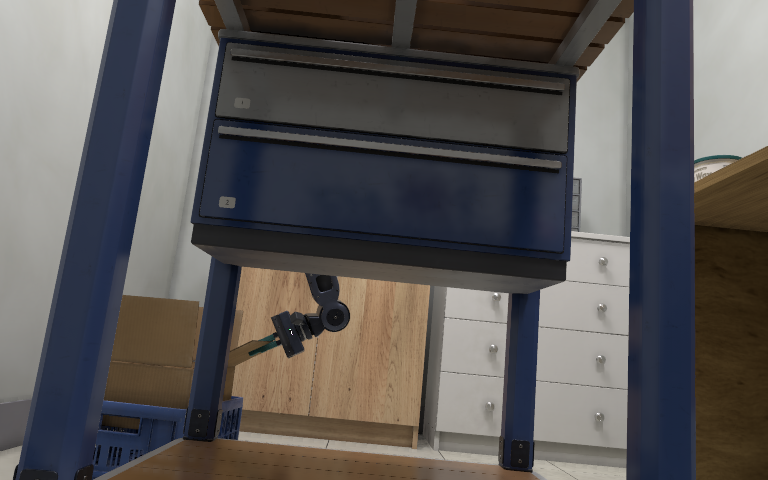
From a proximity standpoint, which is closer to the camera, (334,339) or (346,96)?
(346,96)

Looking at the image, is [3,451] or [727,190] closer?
[727,190]

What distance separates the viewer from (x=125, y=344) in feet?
4.387

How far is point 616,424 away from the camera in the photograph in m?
2.118

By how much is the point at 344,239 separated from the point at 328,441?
4.728 feet

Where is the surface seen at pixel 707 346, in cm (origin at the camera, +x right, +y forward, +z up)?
(78.8, 140.6, -25.9)

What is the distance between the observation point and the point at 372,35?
0.907 metres

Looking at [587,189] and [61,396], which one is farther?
[587,189]

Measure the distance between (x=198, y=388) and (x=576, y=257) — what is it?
165.1cm

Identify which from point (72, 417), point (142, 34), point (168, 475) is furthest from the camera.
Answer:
point (168, 475)

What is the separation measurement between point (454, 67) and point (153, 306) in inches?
35.23

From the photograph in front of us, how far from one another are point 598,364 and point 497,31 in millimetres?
1636

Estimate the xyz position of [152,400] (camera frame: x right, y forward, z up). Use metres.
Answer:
(-0.526, 1.311, -0.364)

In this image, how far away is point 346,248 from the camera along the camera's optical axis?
0.831 m

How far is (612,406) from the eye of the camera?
83.84 inches

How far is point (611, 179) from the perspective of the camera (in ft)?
8.968

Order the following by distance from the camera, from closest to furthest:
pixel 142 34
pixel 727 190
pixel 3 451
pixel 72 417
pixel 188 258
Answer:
pixel 72 417
pixel 142 34
pixel 727 190
pixel 3 451
pixel 188 258

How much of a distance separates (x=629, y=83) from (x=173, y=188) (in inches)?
86.43

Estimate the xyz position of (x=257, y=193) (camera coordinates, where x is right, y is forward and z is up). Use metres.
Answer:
(-0.183, 0.833, 0.067)

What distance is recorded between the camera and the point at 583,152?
2.753 meters

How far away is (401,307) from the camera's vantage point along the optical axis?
2157mm

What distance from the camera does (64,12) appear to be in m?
1.535

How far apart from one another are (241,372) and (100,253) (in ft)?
5.447
